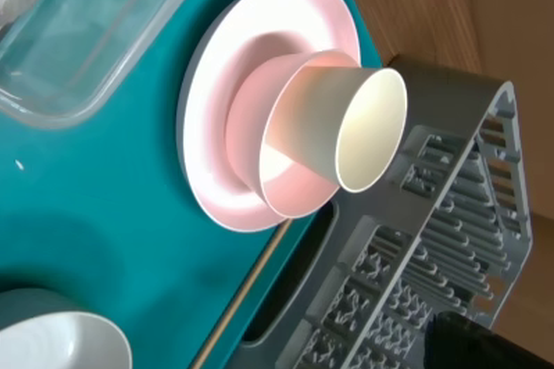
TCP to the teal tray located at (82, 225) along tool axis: 158 millimeters
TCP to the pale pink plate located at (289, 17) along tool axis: 252 millimeters
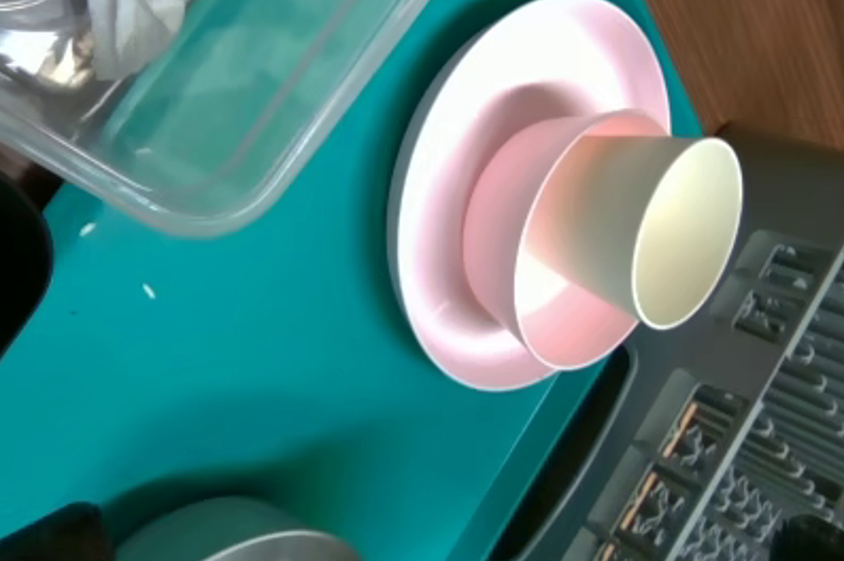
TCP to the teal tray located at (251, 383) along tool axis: 159 millimeters
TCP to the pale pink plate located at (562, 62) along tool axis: 252 millimeters
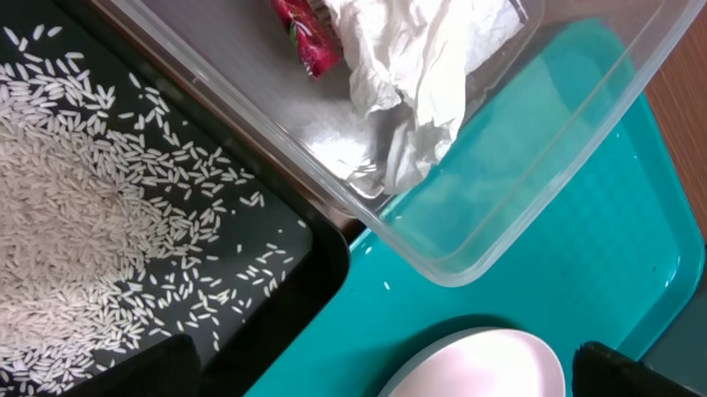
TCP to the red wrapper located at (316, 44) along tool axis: 104 millimeters
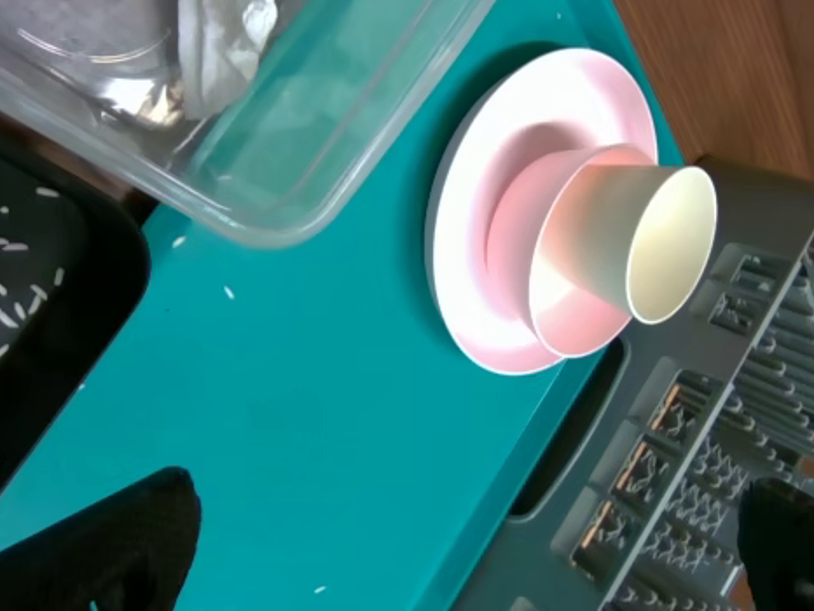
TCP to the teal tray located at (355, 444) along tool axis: 169 millimeters
